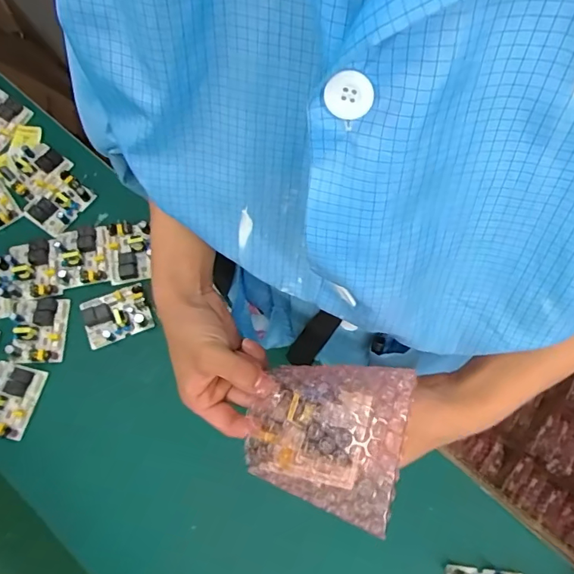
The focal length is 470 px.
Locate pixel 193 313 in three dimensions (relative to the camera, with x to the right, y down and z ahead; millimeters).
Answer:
(-74, 21, 373)

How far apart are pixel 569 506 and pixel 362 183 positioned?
849mm

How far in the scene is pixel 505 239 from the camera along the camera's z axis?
0.25 m

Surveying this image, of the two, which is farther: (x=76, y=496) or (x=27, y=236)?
(x=27, y=236)

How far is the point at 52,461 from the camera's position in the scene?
54.6cm

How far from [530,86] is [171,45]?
156 millimetres

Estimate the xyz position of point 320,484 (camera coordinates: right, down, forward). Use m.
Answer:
(0.021, 0.126, 0.300)

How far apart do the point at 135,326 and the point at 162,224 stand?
0.24 meters

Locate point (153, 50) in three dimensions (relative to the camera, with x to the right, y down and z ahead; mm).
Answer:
(-62, -110, 218)

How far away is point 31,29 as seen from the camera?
1705 mm

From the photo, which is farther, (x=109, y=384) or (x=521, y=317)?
(x=109, y=384)

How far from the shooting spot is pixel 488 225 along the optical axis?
0.24 m

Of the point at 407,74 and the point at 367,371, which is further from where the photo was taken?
the point at 367,371

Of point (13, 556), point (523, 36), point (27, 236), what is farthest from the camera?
point (27, 236)

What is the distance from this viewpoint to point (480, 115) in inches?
7.76

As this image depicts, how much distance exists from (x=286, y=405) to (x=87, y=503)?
1.164ft

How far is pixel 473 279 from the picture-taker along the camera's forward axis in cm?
27.6

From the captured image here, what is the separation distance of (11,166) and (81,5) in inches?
21.68

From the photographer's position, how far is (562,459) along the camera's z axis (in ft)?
2.75

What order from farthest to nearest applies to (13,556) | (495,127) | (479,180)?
(13,556), (479,180), (495,127)

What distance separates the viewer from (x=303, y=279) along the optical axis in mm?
341

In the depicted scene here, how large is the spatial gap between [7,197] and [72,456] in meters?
0.37

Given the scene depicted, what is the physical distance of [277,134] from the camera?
0.846 feet
